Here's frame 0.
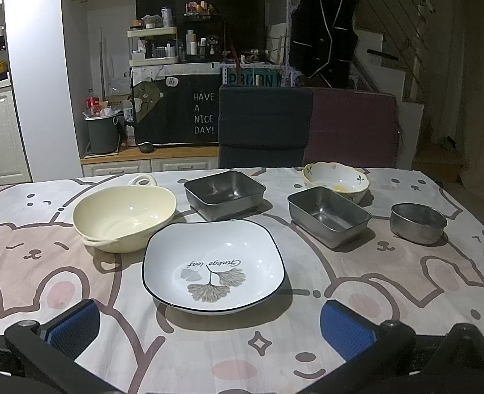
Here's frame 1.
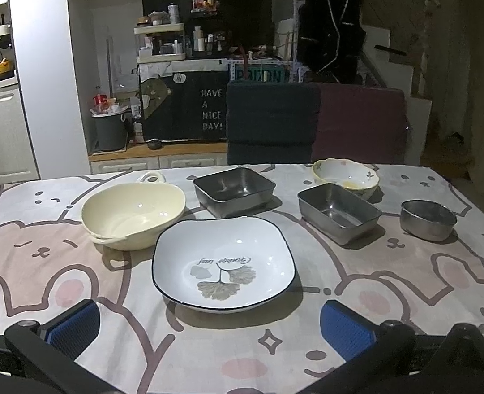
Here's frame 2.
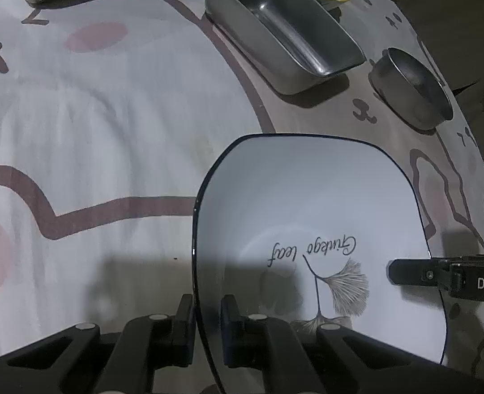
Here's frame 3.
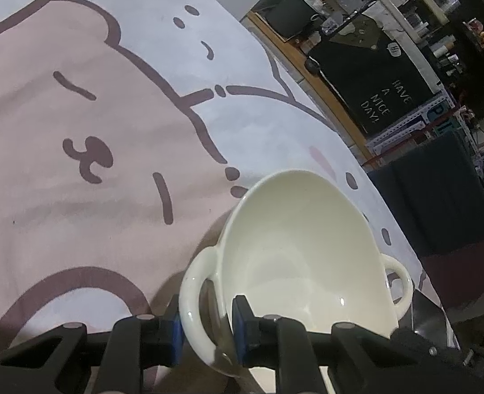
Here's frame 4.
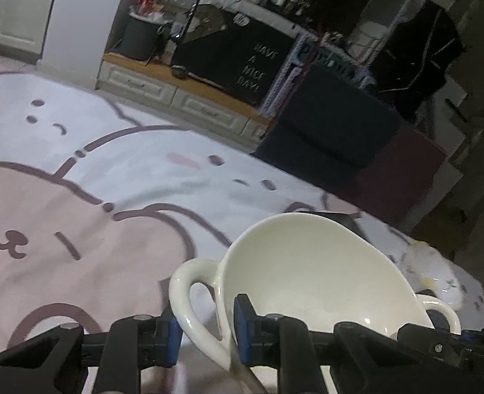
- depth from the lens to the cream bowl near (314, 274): 0.22 m.
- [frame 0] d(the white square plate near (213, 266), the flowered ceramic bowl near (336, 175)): 0.41 m.
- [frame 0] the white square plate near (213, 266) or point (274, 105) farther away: Point (274, 105).
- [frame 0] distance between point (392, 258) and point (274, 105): 0.96 m.
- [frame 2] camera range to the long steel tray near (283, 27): 0.32 m.
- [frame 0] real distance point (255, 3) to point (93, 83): 1.41 m.
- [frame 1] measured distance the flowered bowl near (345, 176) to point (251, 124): 0.71 m.
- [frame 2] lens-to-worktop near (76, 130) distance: 0.18 m.
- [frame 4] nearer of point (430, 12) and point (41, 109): Point (41, 109).
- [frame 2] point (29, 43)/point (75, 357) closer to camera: Point (75, 357).
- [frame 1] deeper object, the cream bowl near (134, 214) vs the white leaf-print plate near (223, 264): The cream bowl.
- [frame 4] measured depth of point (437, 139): 2.07 m.
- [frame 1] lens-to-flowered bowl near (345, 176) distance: 0.76 m.
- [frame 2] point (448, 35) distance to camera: 2.06 m.
